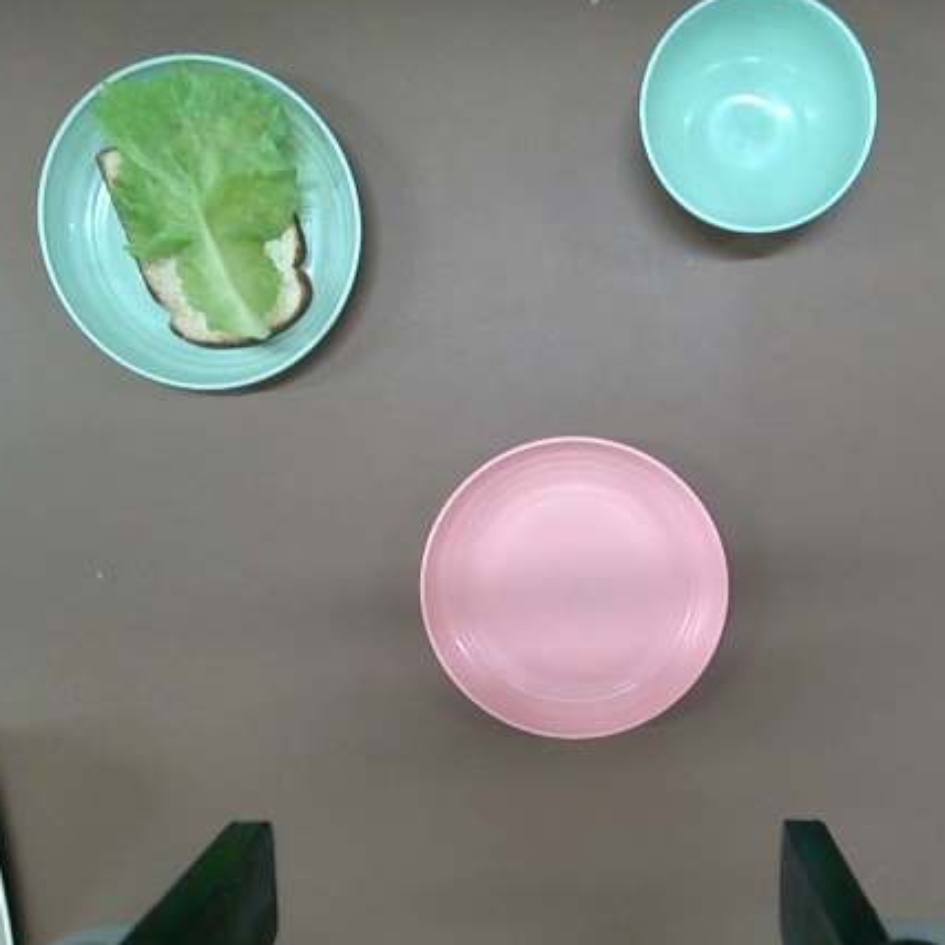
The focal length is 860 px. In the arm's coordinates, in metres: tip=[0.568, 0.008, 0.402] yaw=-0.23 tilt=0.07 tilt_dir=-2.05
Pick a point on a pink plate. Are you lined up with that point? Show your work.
Pink plate: at (574, 589)
Going straight down, the gripper lands at: (580, 512)
Offset right in the picture: about -0.005 m
Offset up in the picture: about -0.052 m
Picture right, in the arm's axes = (cos(yaw), sin(yaw)) = (cos(-0.23), sin(-0.23)) = (0.974, -0.228)
Picture up, in the arm's axes = (-sin(yaw), cos(yaw)) = (0.228, 0.974)
Move = offset right * picture right + offset up * picture up = -0.005 * (0.974, -0.228) + (-0.052) * (0.228, 0.974) = (-0.017, -0.050) m
Target = tip + move = (0.568, 0.008) + (-0.017, -0.050) = (0.551, -0.042) m
Length of the move = sqrt((-0.017)^2 + (-0.050)^2) = 0.053 m
Lined up (within 0.02 m)? 0.053 >= 0.02, so no
